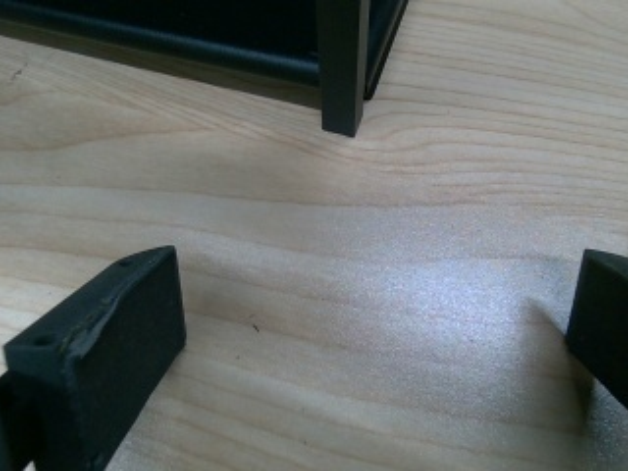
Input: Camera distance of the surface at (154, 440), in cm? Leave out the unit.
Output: 9.6
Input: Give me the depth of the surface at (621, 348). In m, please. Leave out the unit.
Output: 0.077
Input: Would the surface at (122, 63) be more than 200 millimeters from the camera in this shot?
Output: nope
